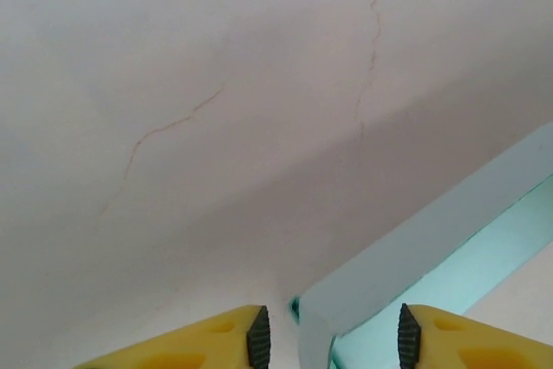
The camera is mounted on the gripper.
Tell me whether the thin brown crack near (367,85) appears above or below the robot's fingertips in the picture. above
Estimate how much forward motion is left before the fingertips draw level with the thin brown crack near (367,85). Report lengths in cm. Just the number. 24.5
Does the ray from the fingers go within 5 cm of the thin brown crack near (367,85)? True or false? true
